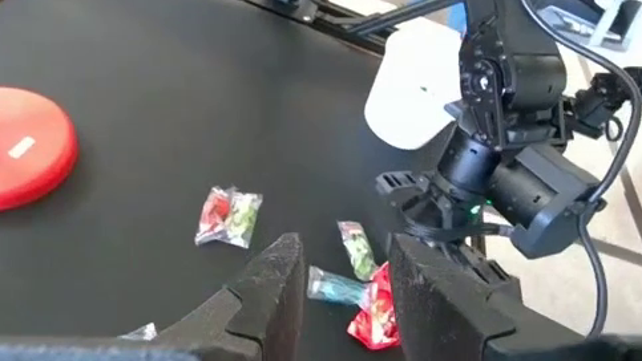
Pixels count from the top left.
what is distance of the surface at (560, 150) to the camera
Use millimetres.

364

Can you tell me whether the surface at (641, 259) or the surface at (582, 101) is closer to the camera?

surface at (582, 101)

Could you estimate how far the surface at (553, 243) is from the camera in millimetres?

338

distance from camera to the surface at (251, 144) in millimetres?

559

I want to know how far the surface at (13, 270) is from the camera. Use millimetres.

387

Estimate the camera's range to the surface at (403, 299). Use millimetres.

93

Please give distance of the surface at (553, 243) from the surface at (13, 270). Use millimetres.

469

